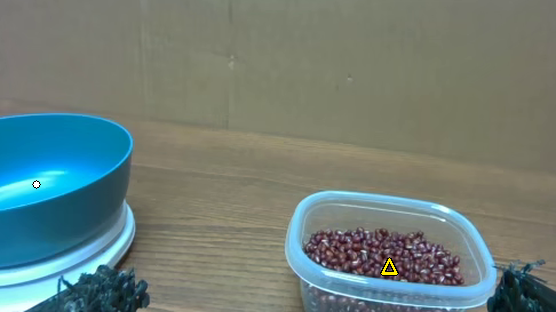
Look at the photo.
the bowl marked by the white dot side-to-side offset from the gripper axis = left: 27.4 centimetres
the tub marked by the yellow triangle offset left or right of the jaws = right: 5.7 centimetres
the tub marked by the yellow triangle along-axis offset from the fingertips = 16.0 centimetres
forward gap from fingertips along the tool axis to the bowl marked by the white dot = 23.8 centimetres
